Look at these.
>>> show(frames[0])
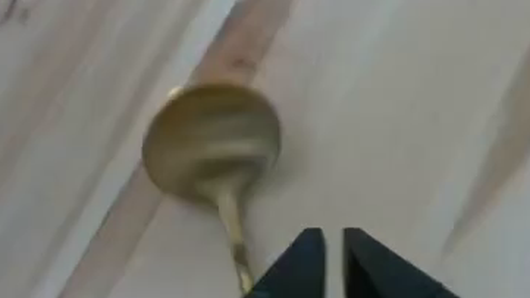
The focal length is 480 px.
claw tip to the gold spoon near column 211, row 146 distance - 1.9 inches
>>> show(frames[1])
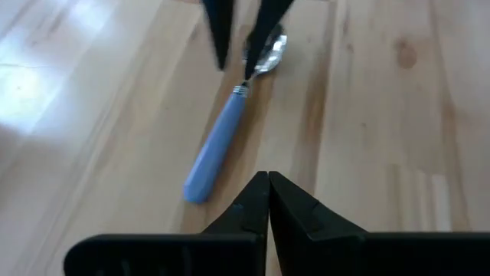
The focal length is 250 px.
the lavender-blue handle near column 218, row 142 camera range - 7.0 inches
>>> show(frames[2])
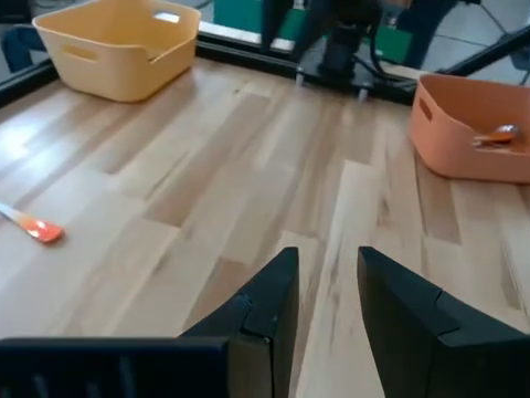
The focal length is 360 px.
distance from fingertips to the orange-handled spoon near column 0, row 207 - 13.1 inches
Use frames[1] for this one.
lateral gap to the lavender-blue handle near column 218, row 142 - left 1.2 inches
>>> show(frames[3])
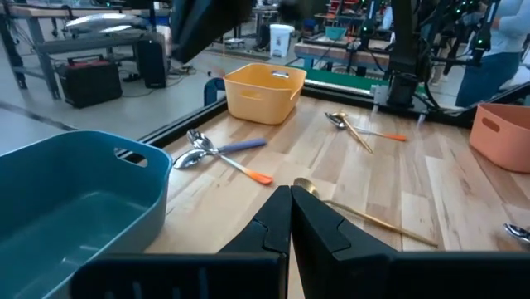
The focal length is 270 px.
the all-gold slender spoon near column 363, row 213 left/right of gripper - right
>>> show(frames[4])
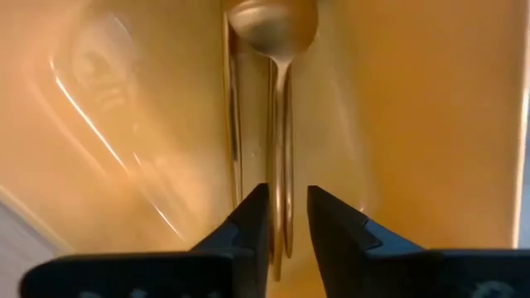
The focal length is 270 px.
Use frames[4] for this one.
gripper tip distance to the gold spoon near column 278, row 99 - 1.7 inches
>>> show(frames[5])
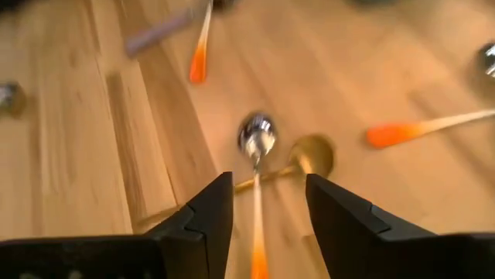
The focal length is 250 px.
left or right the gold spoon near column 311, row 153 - right
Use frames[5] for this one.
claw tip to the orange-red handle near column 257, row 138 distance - 4.3 inches
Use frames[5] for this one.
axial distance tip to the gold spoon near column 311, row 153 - 3.4 inches
